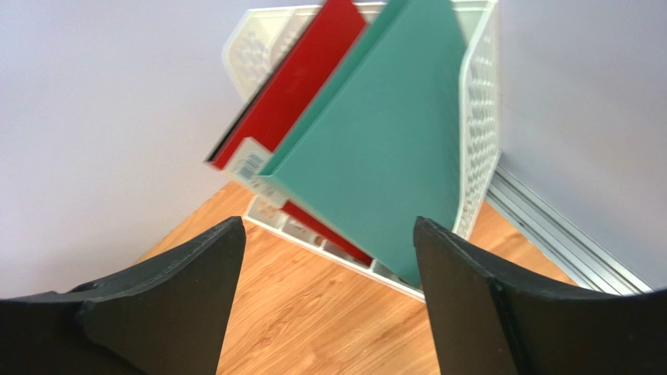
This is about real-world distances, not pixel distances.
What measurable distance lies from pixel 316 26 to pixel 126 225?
586 millimetres

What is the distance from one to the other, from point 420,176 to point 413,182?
0.037 feet

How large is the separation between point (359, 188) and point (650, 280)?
36.4 centimetres

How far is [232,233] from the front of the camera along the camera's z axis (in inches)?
5.16

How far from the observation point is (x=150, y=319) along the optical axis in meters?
0.073

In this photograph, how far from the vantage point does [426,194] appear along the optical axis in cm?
37.0

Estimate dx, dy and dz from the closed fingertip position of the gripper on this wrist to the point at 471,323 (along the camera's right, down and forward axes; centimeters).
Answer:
(3.8, 1.9, -6.2)

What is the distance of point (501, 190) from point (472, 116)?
0.698ft

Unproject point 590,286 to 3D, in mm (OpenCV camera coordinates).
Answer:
(316, 121, 401)

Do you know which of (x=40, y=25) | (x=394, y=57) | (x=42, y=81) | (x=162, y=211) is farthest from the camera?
(x=162, y=211)

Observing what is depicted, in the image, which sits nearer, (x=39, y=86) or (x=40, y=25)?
(x=40, y=25)

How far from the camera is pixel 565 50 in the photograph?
28.1cm

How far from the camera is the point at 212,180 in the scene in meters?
0.721

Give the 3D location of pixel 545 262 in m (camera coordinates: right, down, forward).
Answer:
(0.278, 0.098, 0.429)

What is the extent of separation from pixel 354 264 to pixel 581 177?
28.2cm

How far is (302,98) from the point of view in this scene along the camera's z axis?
0.353 meters

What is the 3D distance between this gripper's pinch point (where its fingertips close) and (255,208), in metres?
0.441

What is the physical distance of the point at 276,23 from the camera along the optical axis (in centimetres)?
46.5

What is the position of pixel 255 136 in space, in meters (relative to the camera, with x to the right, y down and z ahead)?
(-0.073, -0.049, 0.331)

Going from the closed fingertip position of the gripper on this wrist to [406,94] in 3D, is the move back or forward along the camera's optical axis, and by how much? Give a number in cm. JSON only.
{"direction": "forward", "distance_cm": 15.6}

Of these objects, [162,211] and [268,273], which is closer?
[268,273]

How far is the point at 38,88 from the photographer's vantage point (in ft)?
1.536

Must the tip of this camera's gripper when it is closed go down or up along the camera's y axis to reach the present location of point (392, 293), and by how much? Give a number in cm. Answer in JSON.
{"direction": "down", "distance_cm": 14.1}

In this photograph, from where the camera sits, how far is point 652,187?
29.7 centimetres

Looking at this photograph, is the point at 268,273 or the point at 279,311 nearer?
the point at 279,311

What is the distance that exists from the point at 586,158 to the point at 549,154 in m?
0.051

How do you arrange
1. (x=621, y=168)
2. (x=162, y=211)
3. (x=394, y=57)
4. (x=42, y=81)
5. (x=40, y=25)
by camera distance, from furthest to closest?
(x=162, y=211)
(x=42, y=81)
(x=40, y=25)
(x=621, y=168)
(x=394, y=57)
